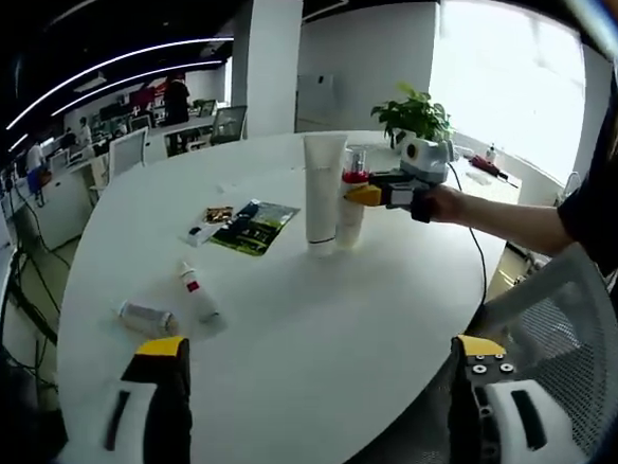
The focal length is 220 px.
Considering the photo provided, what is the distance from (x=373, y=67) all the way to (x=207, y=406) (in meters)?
3.23

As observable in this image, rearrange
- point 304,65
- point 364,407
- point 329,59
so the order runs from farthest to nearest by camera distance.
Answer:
1. point 304,65
2. point 329,59
3. point 364,407

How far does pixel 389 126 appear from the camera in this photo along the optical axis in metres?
0.93

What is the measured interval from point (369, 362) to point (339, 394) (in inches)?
2.01

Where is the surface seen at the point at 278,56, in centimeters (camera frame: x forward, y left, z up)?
(222.7, 43.2, 227.6)

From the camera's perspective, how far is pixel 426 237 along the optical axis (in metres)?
0.40

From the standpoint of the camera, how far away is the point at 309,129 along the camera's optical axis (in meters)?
3.48

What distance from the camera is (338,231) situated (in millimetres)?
340

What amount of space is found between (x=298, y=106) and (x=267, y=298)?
12.494 ft

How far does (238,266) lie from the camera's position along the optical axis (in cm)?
32.7

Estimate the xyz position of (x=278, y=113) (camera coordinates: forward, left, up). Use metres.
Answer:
(2.733, 0.430, 1.609)

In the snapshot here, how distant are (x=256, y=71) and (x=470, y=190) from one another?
107.00 inches

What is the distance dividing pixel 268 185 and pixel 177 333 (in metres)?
0.43

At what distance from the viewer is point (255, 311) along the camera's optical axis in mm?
262

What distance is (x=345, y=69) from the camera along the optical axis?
2536 mm

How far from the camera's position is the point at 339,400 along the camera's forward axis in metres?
0.17

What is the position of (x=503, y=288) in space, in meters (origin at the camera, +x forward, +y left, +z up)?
(1.239, -1.549, -0.443)

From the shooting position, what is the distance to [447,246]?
38.3 centimetres

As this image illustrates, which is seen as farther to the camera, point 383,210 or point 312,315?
point 383,210

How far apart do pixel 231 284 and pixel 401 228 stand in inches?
13.28

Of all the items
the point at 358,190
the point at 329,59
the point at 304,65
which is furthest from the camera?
the point at 304,65

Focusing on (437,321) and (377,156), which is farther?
(377,156)

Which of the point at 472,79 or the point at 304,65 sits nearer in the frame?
the point at 472,79
